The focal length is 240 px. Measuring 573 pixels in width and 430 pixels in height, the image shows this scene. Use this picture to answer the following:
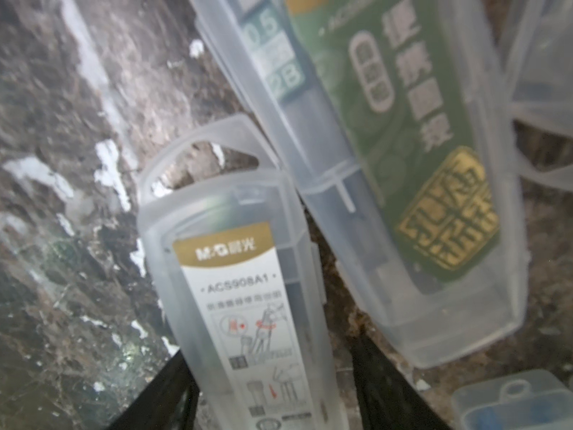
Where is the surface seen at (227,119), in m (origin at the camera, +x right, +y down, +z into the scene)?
(-0.016, -0.024, 0.065)

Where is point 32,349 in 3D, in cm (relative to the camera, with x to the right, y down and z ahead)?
(-10.6, 5.3, 9.6)

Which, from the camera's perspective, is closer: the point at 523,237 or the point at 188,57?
the point at 188,57

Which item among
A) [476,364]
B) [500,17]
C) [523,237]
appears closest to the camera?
[500,17]

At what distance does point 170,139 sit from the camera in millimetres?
67

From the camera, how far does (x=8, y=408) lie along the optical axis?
0.361ft

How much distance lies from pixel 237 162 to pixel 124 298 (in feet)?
0.21

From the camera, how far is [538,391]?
99 millimetres

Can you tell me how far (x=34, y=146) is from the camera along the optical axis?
2.61 inches

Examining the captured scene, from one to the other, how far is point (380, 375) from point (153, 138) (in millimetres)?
93

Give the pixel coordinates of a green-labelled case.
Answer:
(410, 186)

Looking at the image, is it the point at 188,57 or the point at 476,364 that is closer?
the point at 188,57

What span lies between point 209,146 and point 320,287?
57 millimetres

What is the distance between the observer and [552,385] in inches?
3.92

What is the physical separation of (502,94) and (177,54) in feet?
0.28

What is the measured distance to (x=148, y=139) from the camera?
67mm

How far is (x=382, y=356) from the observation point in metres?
0.08

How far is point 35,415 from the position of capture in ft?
0.37
